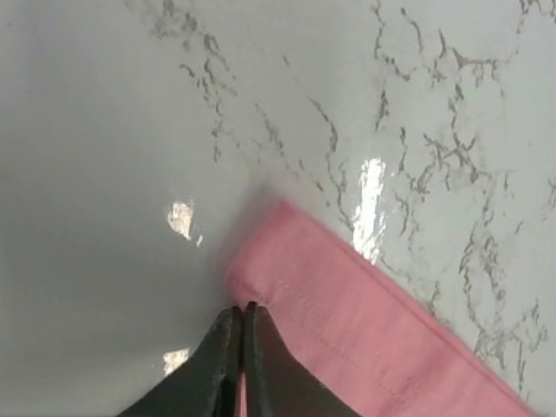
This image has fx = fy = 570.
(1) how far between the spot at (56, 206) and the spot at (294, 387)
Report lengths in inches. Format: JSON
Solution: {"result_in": 3}
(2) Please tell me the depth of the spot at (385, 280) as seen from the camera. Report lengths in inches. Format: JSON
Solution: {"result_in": 7}
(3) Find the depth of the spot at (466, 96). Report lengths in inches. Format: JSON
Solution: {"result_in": 6}
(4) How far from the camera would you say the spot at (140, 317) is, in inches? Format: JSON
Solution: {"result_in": 5}
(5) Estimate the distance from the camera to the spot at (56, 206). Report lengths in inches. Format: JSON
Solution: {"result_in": 5}
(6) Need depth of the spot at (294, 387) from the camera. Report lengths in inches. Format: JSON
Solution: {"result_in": 3}
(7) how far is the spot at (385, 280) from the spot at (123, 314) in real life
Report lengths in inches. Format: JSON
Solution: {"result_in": 3}
